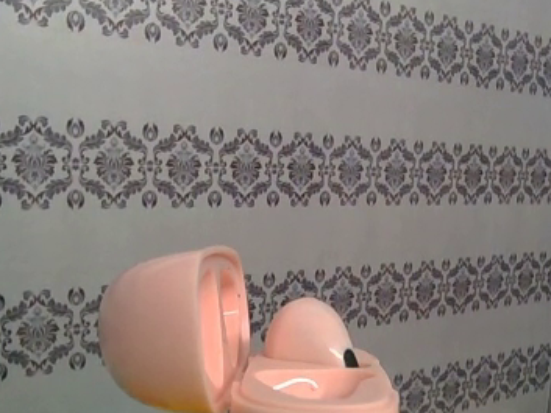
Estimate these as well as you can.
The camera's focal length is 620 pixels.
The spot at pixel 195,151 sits 54.2 centimetres from the camera.
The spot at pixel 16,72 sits 46.5 centimetres from the camera.
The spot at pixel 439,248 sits 70.4 centimetres from the camera.
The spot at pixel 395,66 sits 63.9 centimetres from the camera.
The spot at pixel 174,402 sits 7.8 centimetres from the camera.
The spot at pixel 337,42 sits 60.1 centimetres from the camera.
